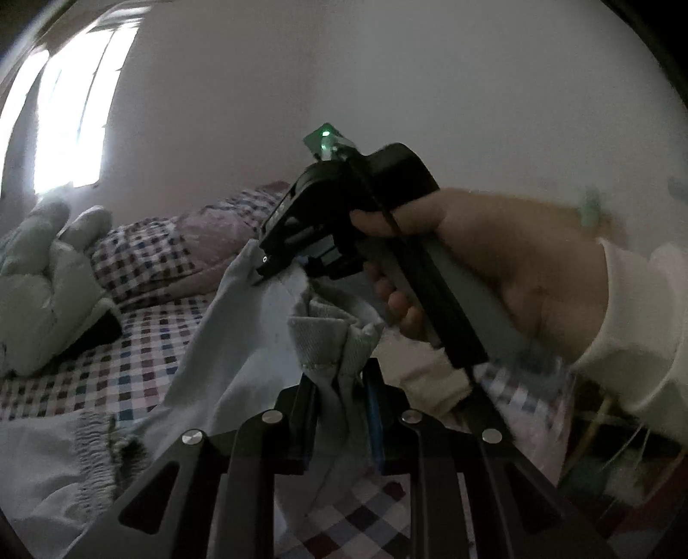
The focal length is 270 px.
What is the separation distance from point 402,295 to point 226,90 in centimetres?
151.0

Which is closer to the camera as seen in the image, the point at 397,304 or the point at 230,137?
the point at 397,304

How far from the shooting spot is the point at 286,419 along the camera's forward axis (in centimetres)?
7.9

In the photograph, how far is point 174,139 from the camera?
3.024ft

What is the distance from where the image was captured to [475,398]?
0.351 metres

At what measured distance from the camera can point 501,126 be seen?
0.609 meters

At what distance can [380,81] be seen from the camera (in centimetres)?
90.3

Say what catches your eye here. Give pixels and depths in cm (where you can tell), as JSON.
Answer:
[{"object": "cream sleeve", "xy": [636, 335]}, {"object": "pale green padded jacket", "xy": [39, 284]}, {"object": "checked sheet", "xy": [142, 356], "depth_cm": 42.0}, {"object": "pale blue-grey garment", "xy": [241, 343]}]

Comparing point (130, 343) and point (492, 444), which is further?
point (130, 343)

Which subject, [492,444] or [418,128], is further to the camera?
[418,128]

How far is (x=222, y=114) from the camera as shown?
102.8cm

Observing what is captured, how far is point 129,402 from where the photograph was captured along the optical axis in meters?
0.296

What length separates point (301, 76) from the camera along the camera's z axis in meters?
1.207

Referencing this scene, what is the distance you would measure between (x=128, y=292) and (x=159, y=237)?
209 millimetres

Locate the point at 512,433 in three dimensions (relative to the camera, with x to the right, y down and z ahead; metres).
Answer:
(0.240, 0.185, 0.274)

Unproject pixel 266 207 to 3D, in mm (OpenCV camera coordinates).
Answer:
(-270, -344, 924)

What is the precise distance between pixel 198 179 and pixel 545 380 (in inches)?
57.72

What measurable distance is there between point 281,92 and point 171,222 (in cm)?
106.5
